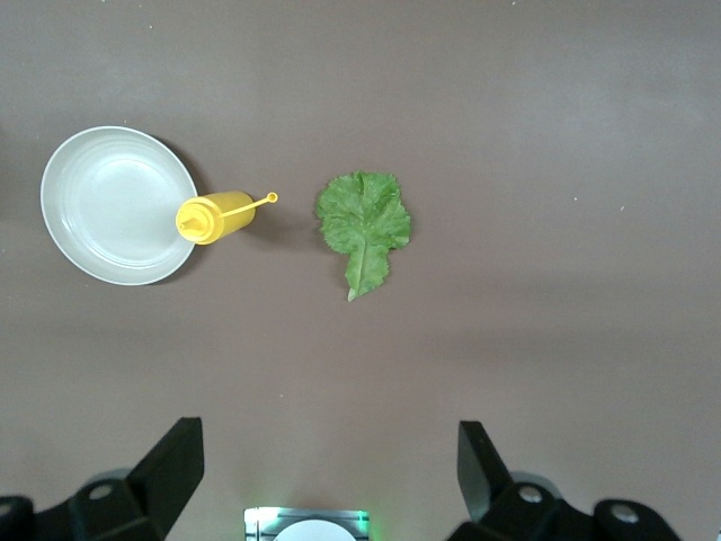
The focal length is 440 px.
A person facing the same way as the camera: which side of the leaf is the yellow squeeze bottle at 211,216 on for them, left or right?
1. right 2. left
2.
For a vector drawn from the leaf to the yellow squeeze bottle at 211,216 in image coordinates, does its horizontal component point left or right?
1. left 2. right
1.
